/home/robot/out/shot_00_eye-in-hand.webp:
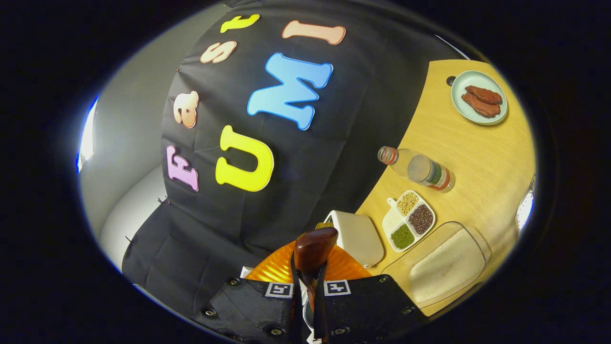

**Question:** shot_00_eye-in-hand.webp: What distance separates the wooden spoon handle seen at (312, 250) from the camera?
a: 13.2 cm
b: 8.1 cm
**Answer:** b

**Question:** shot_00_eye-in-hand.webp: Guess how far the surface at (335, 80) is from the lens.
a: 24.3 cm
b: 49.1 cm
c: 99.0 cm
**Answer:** b

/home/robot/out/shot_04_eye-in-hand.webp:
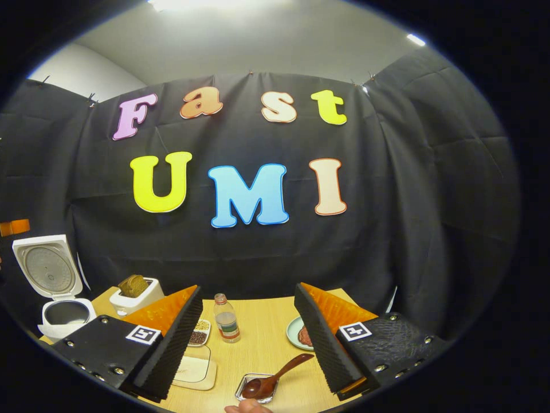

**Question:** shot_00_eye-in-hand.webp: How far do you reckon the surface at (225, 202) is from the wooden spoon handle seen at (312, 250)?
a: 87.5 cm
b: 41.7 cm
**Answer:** a

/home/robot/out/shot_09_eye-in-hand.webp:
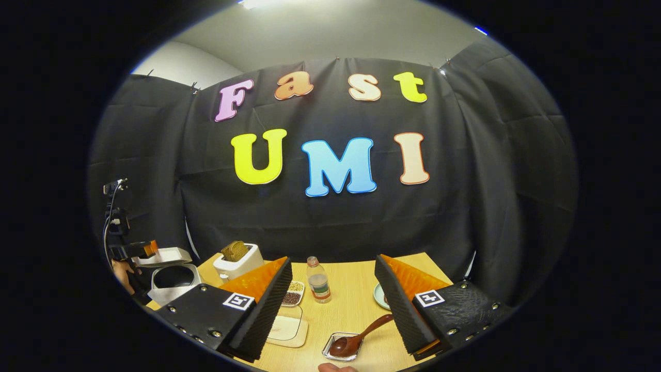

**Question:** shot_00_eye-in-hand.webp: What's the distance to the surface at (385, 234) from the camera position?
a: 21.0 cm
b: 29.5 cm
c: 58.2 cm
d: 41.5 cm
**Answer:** d

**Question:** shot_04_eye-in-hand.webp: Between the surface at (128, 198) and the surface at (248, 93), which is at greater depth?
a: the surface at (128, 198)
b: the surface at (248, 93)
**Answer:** b

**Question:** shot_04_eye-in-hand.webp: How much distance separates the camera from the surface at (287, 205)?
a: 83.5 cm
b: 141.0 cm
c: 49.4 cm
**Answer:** a

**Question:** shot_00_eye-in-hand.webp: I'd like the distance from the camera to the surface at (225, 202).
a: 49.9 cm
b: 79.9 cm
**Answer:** b

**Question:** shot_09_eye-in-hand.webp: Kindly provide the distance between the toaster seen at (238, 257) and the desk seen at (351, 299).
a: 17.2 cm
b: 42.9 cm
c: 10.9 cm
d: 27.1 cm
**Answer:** b

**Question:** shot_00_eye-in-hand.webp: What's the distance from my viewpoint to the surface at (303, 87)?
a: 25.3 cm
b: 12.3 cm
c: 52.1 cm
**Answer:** c

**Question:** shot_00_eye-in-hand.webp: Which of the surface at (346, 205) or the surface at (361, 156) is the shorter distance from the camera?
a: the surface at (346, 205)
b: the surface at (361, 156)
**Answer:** b

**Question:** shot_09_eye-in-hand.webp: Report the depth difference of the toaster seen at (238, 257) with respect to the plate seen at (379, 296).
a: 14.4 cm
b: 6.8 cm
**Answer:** b

